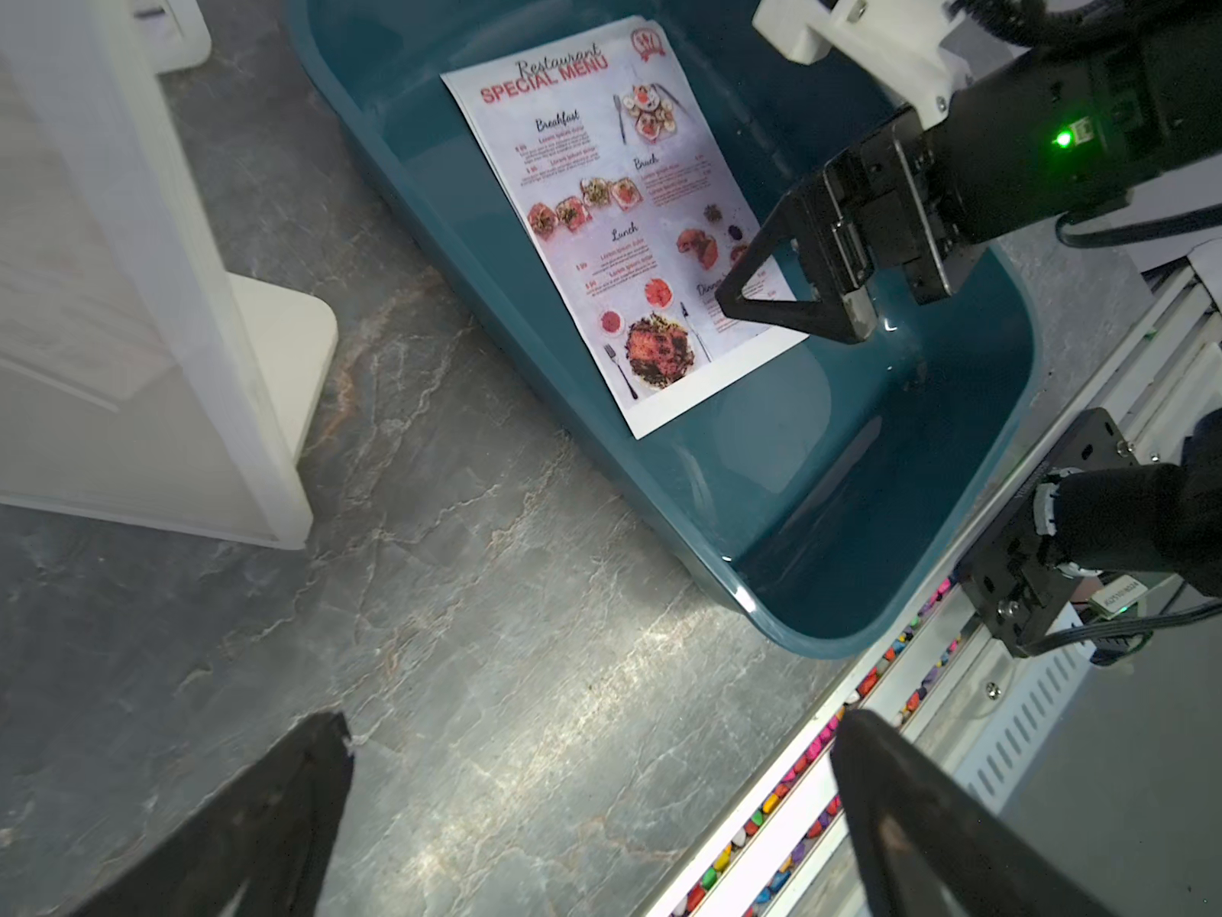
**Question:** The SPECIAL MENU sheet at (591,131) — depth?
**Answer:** That's 297 millimetres.

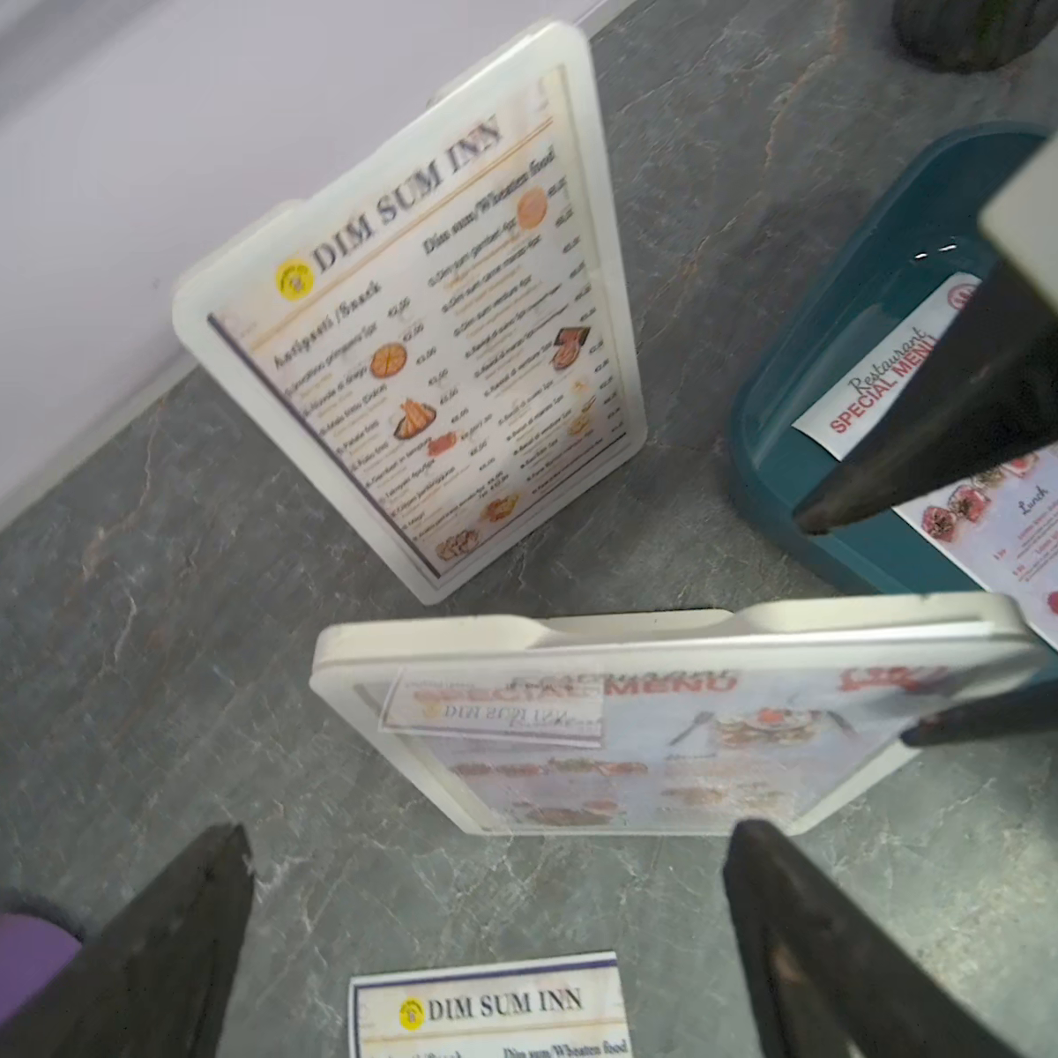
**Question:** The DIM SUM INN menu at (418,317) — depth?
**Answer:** That's 239 millimetres.

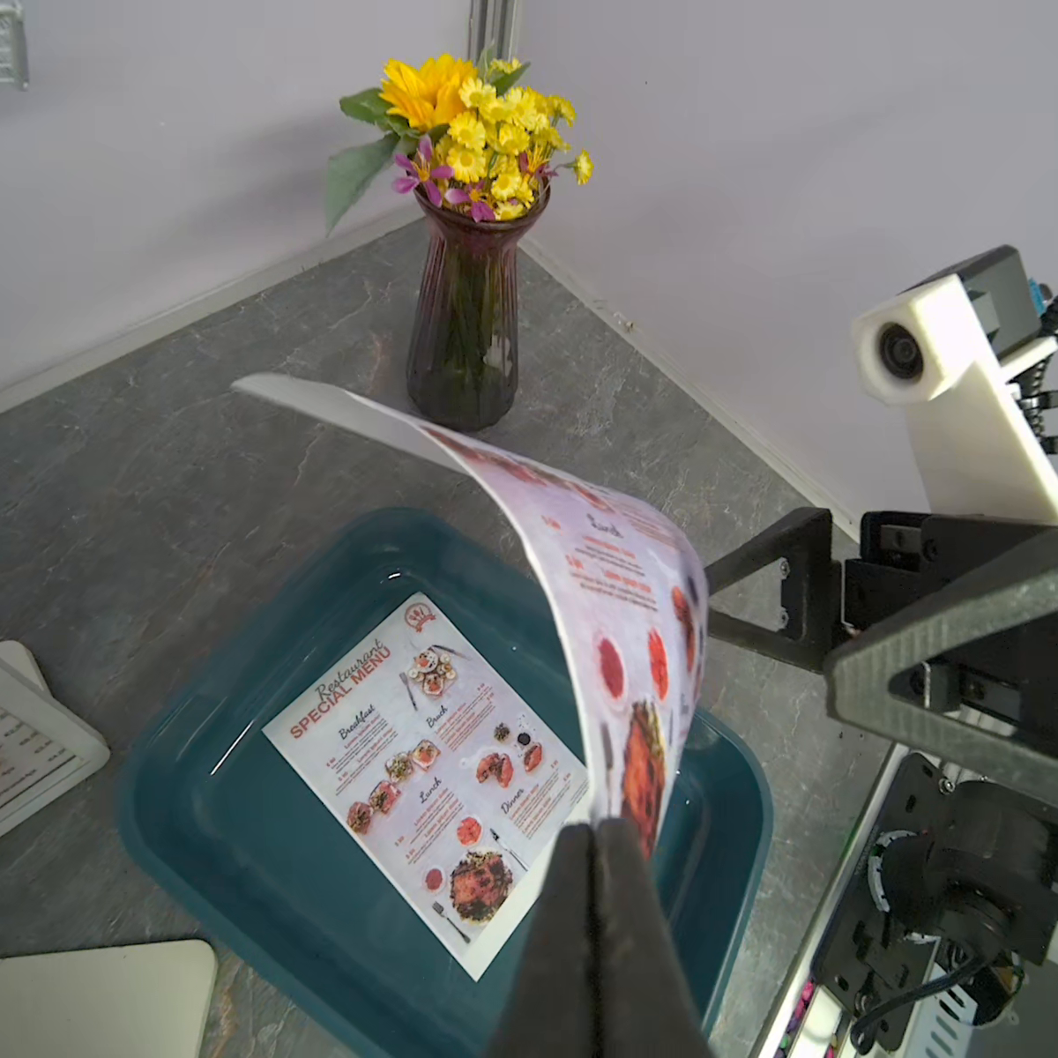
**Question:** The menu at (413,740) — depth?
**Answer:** That's 430 millimetres.

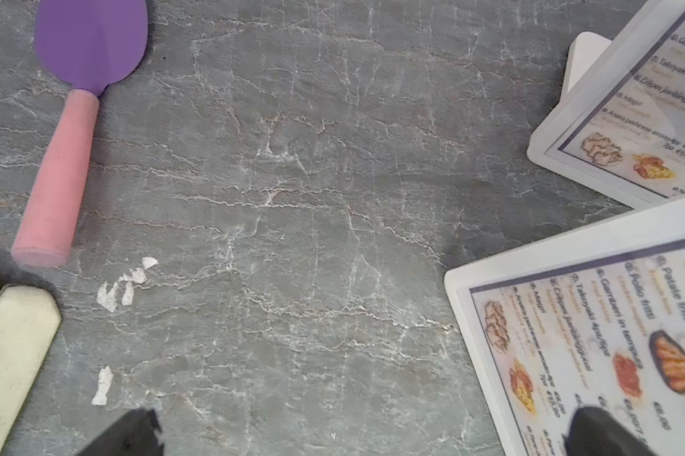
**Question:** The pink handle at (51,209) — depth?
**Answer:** That's 231 millimetres.

